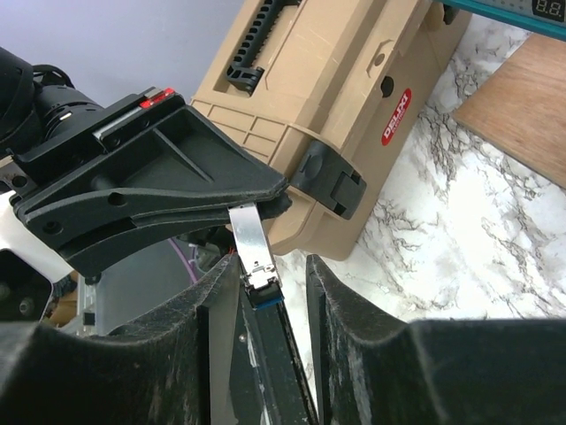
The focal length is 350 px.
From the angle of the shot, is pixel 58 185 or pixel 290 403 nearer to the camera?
pixel 58 185

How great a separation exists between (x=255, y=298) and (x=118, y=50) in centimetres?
62.3

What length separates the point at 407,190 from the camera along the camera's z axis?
47.8 centimetres

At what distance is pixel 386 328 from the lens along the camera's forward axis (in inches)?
2.81

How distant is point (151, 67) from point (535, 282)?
67.7 cm

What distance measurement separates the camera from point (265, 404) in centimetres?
50.0

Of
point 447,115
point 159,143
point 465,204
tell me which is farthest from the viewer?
point 447,115

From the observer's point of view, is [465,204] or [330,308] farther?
[465,204]

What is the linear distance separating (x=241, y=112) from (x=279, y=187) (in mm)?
243

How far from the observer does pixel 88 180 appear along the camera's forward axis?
0.170 metres

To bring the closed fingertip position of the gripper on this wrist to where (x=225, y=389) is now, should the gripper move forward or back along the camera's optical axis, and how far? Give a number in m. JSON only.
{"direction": "back", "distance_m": 0.039}

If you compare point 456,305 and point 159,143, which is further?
point 456,305

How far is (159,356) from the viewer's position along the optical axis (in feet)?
0.184

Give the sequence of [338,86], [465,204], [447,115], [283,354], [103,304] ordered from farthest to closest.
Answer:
[103,304] → [283,354] → [447,115] → [465,204] → [338,86]

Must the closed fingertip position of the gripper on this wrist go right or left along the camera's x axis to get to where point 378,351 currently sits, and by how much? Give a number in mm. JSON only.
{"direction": "right", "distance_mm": 17}

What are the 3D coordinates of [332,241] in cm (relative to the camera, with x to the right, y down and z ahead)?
(5.9, 3.3, 43.4)

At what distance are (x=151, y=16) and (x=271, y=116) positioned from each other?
0.372 metres

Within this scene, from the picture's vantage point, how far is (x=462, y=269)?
40.8 cm

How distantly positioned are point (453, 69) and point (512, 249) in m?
0.269

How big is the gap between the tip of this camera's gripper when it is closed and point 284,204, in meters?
0.033

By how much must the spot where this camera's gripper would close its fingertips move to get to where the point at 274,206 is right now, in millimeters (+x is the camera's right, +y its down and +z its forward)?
(0, -23, 20)

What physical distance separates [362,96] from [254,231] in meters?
0.242

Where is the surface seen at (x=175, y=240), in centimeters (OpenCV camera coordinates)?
(-23.4, 5.4, 73.7)

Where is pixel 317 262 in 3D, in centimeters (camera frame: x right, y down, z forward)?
(1.2, 1.8, 13.1)

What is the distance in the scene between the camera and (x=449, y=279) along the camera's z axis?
0.414 m

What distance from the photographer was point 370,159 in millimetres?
433

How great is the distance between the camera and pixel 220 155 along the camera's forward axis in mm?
182
